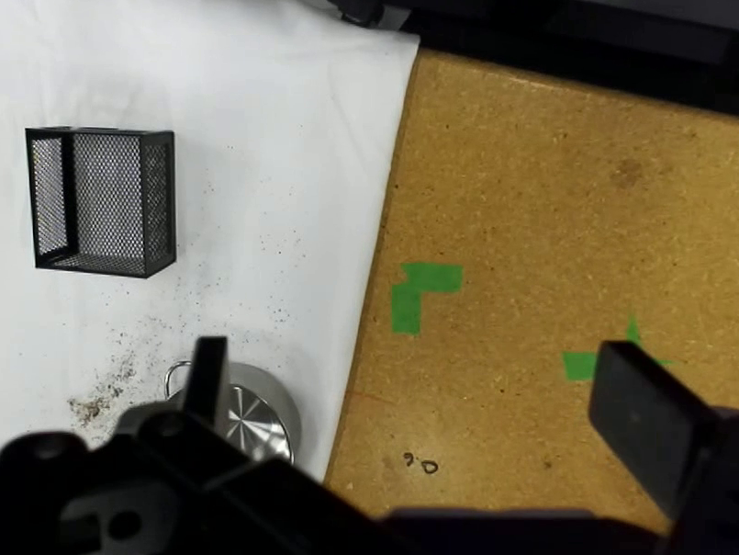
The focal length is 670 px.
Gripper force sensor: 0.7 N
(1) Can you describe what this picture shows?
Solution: A robot gripper is above a brown board with green tape and a white cloth that holds a black mesh container, a shiny metal pot and some scattered dark crumbs.
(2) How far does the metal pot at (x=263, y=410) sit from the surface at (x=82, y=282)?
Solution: ~8.2 inches
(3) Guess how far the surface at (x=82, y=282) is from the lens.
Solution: ~23.3 inches
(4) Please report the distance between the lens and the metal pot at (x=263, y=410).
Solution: ~21.8 inches
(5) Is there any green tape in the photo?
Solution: Yes, there are pieces of green tape on the brown surface.
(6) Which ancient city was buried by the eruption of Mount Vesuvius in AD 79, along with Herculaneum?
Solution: Pompeii was buried by that eruption.
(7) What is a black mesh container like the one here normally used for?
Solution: It is normally used for holding small items such as pens and other desk supplies.
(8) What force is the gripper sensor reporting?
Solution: 0.7 N
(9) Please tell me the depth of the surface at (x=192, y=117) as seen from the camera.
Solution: ~21.4 inches
